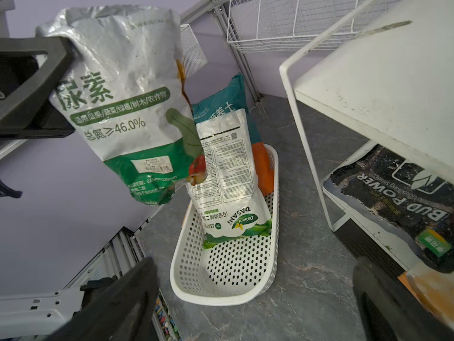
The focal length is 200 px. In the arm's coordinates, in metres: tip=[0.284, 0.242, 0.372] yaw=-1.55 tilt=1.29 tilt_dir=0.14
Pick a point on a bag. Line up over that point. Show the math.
Bag: pixel (228, 199)
Going straight down, the gripper lands at: (265, 281)
Gap right in the picture ≈ -0.161 m
Gap up in the picture ≈ 0.234 m
Picture right, in the arm's axes = (cos(yaw), sin(yaw)) = (cos(-1.55), sin(-1.55)) = (0.021, -1.000)
Picture up, in the arm's axes = (-sin(yaw), cos(yaw)) = (1.000, 0.021)
Move = gap right · picture right + gap up · picture up = -0.161 · (0.021, -1.000) + 0.234 · (1.000, 0.021) = (0.231, 0.166) m
Goal = tip + move = (0.284, 0.242) + (0.231, 0.166) = (0.515, 0.408) m
Distance to move = √(0.231² + 0.166²) = 0.284 m
Already lined up (within 0.02 m)? 0.284 ≥ 0.02, so no
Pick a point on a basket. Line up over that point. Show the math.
Basket: pixel (224, 274)
Going straight down, the gripper lands at: (265, 281)
Gap right in the picture ≈ -0.216 m
Gap up in the picture ≈ 0.125 m
Picture right, in the arm's axes = (cos(yaw), sin(yaw)) = (cos(-1.55), sin(-1.55)) = (0.021, -1.000)
Picture up, in the arm's axes = (-sin(yaw), cos(yaw)) = (1.000, 0.021)
Move = gap right · picture right + gap up · picture up = -0.216 · (0.021, -1.000) + 0.125 · (1.000, 0.021) = (0.120, 0.219) m
Goal = tip + move = (0.284, 0.242) + (0.120, 0.219) = (0.404, 0.461) m
Distance to move = √(0.120² + 0.219²) = 0.250 m
Already lined up (within 0.02 m)? 0.250 ≥ 0.02, so no
